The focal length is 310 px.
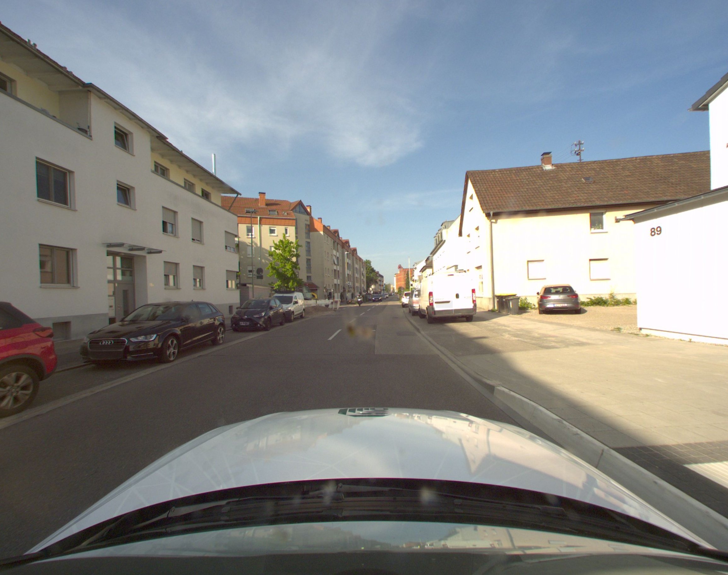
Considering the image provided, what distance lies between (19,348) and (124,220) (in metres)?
11.0

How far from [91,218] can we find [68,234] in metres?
1.20

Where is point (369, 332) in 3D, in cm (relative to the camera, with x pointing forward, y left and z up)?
(1205, -19, -177)

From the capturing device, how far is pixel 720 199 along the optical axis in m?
6.41

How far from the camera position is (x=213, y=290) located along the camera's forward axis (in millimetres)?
19686

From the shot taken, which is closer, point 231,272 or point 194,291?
point 194,291

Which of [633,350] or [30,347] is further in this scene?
[633,350]

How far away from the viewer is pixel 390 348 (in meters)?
8.57

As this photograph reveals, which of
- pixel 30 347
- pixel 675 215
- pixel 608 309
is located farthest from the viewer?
pixel 608 309

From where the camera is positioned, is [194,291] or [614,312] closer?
[614,312]

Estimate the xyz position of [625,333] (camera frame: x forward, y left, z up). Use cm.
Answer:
(834, -703, -123)

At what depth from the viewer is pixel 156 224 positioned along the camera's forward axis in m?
14.8

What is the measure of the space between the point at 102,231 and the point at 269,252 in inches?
1217

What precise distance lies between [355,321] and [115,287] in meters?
11.3

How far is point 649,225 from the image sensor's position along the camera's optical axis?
7.92 m

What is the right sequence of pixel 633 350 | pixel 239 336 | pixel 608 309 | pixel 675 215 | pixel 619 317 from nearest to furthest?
pixel 633 350, pixel 675 215, pixel 239 336, pixel 619 317, pixel 608 309

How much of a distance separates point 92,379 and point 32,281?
6.55 m

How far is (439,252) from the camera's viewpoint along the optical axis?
43623mm

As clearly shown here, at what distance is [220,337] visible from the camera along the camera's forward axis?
388 inches

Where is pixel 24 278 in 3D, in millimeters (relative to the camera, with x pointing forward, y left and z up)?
(9149, 10326, 274)

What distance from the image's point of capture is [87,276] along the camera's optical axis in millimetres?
11141

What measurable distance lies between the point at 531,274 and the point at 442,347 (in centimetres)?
1358

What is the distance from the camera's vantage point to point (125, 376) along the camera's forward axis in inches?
230
